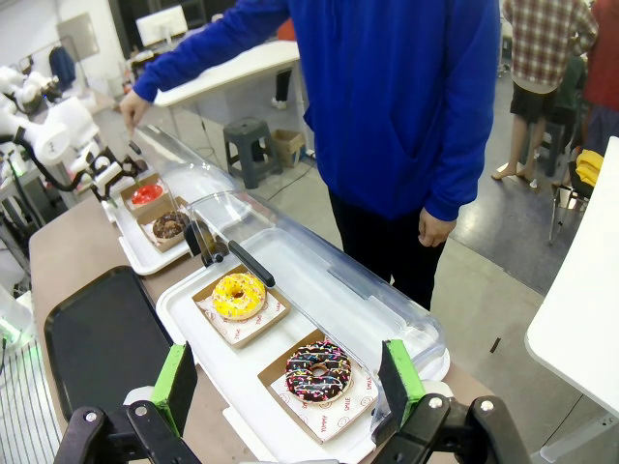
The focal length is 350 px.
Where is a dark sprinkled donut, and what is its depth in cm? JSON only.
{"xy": [312, 389], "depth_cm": 45.2}
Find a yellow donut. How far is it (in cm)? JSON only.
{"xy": [239, 295], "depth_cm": 60.8}
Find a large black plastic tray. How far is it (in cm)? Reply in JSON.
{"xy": [108, 342], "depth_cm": 58.2}
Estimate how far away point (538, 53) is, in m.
1.487
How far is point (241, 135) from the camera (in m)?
2.452
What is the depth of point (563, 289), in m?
0.548
